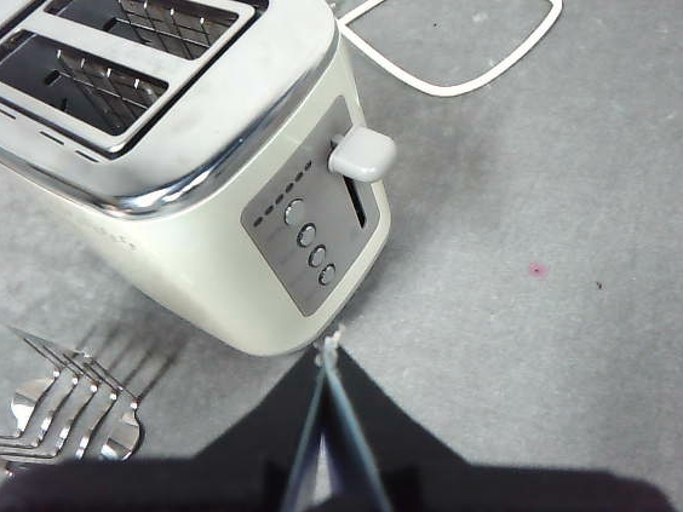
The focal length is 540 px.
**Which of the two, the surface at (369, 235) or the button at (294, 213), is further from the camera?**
the surface at (369, 235)

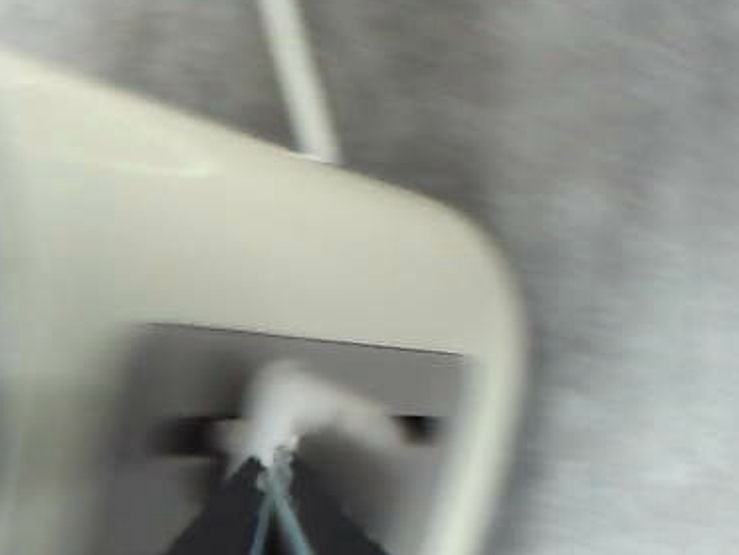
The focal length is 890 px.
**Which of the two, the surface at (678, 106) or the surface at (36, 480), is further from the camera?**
the surface at (678, 106)

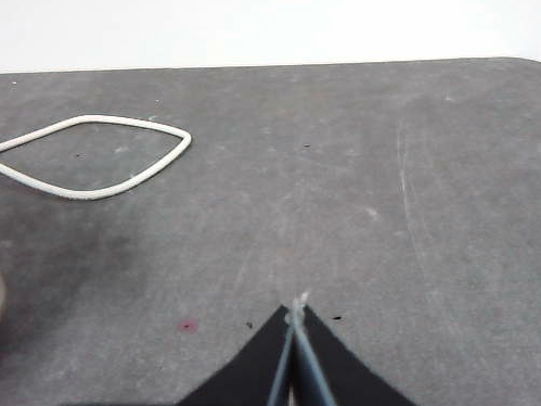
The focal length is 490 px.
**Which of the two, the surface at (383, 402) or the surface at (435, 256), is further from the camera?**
the surface at (435, 256)

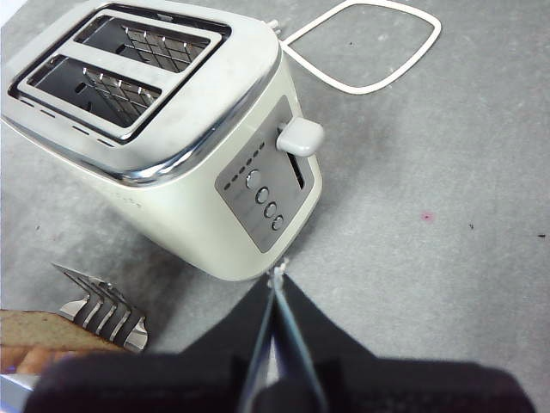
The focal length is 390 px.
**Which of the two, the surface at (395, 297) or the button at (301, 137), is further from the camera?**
the surface at (395, 297)

